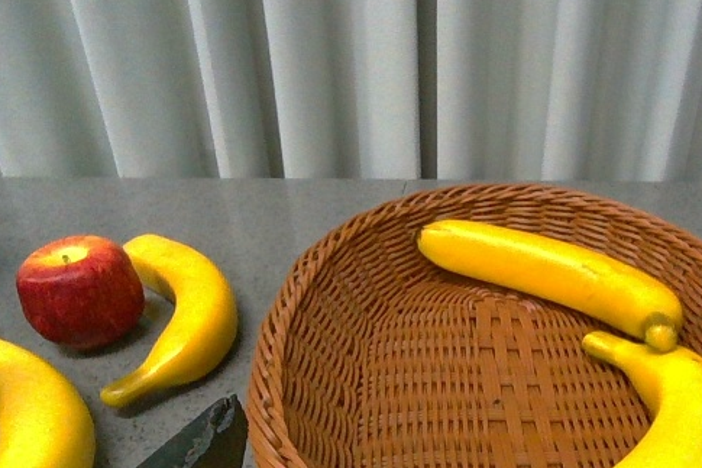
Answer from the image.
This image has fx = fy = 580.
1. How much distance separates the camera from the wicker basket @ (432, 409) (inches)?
Approximately 12.3 inches.
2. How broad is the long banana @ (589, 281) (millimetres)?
Best guess: 38 millimetres.
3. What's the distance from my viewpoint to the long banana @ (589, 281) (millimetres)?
Its depth is about 356 millimetres.
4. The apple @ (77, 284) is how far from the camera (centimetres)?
34.5 centimetres.
